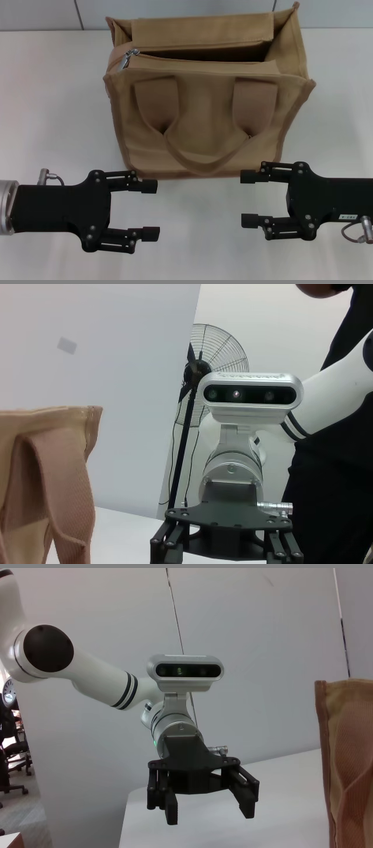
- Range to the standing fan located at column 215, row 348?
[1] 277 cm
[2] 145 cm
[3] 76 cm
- [1]
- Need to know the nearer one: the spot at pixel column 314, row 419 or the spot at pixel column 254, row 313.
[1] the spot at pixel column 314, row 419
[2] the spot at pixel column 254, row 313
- [1]
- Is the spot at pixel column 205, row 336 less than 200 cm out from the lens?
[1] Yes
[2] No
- [2]
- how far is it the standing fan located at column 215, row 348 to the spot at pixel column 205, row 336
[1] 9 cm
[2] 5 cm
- [1]
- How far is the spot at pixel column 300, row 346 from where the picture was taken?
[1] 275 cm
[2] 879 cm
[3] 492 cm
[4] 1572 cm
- [1]
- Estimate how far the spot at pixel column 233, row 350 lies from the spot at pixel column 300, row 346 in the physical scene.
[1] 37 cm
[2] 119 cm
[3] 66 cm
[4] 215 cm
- [1]
